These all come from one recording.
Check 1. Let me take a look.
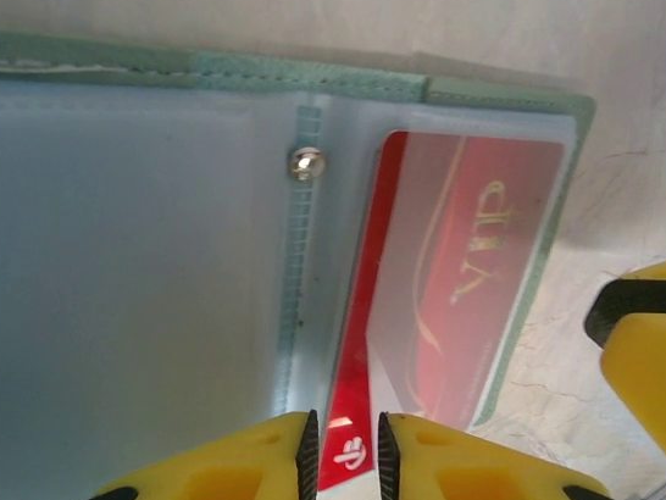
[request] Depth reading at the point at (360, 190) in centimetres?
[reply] 8.4cm.
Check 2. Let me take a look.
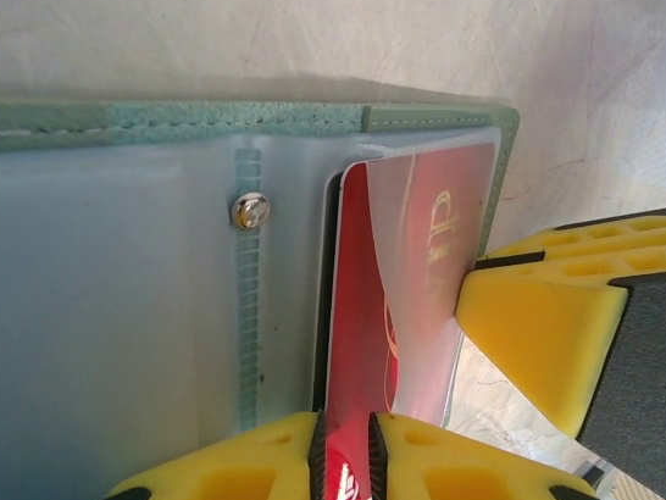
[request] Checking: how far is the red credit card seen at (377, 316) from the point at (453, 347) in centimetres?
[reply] 4.3cm.
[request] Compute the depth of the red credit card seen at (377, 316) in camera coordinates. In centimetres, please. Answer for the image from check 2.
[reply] 10.6cm.
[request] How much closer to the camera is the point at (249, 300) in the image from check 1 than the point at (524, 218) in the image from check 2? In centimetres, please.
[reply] 6.3cm.
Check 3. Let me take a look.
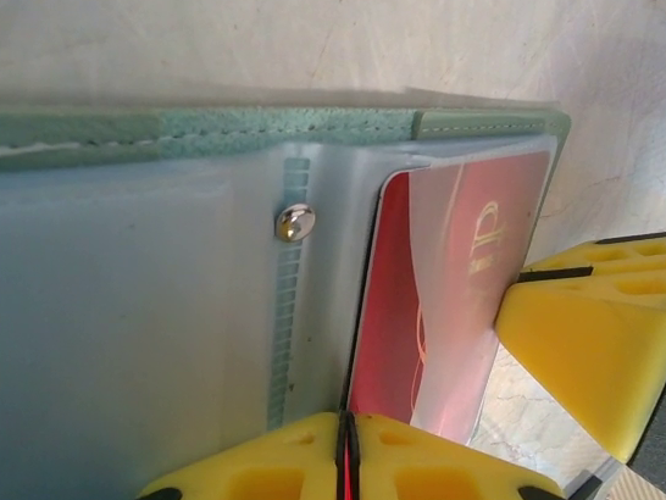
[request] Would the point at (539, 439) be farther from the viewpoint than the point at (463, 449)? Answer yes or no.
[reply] Yes.
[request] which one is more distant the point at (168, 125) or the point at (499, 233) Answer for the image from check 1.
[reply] The point at (499, 233).
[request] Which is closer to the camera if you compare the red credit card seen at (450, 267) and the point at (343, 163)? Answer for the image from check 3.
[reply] The point at (343, 163).
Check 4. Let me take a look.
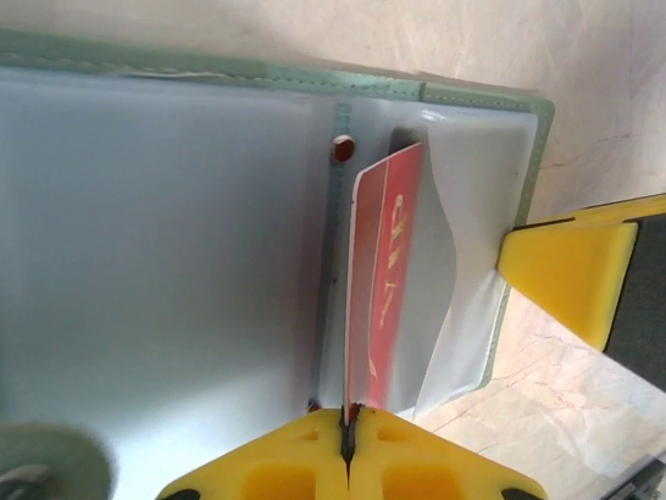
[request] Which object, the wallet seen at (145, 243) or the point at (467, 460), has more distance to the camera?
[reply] The wallet seen at (145, 243).
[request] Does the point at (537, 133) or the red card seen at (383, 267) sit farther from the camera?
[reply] The point at (537, 133).
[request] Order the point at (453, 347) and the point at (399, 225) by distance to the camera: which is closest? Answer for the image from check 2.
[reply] The point at (399, 225).
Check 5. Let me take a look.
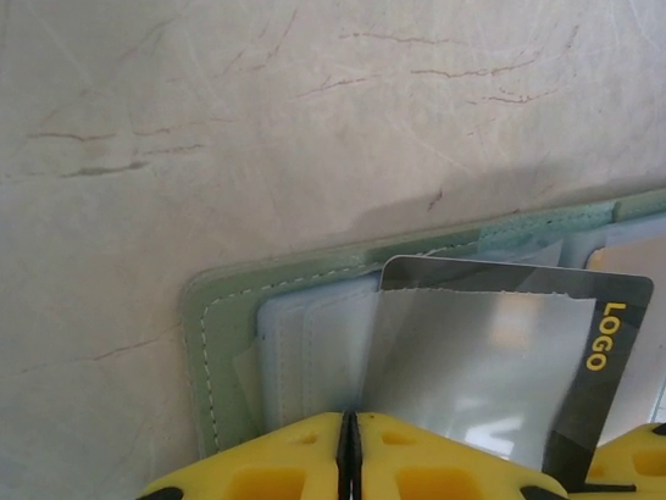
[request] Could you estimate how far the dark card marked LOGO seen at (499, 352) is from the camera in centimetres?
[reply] 9.6cm.
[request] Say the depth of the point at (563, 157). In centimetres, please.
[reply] 10.6cm.
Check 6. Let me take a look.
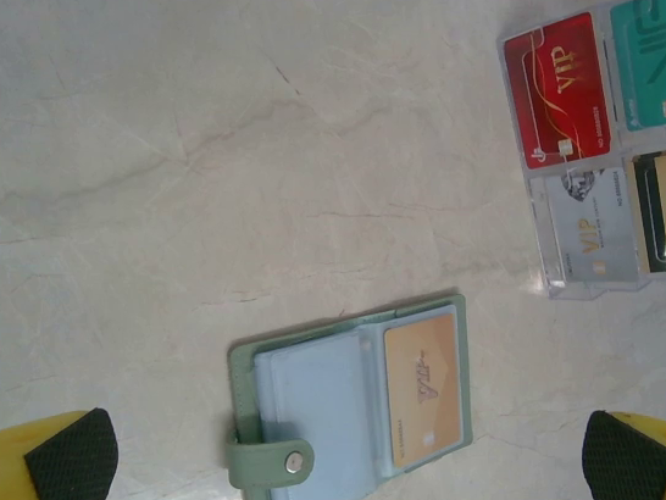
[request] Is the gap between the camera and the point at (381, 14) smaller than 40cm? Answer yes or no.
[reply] Yes.
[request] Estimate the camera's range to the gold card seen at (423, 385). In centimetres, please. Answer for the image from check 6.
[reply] 29.1cm.
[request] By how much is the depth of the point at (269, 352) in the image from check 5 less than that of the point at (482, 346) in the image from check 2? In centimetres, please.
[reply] 3.7cm.
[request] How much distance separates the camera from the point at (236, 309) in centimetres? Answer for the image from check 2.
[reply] 8.6cm.
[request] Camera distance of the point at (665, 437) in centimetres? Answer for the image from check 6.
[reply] 7.5cm.
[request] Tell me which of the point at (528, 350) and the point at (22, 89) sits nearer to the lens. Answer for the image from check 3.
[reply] The point at (22, 89).
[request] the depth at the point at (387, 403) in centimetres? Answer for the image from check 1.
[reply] 11.3cm.
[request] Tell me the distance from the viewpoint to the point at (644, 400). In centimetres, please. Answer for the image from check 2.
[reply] 9.4cm.
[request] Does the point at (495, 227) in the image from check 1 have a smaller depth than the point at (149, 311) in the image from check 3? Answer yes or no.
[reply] No.
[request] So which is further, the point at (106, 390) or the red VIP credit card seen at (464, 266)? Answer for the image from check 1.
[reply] The red VIP credit card seen at (464, 266).
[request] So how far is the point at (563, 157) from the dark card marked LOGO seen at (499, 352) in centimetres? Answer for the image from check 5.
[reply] 4.6cm.
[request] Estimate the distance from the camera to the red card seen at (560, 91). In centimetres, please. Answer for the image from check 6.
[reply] 32.0cm.
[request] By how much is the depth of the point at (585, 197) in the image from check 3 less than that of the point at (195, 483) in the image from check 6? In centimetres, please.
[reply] 7.7cm.
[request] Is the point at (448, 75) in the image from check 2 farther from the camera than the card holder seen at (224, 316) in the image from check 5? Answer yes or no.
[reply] Yes.
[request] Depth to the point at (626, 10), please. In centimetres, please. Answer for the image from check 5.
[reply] 9.9cm.
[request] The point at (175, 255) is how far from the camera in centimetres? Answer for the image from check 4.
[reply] 9.7cm.
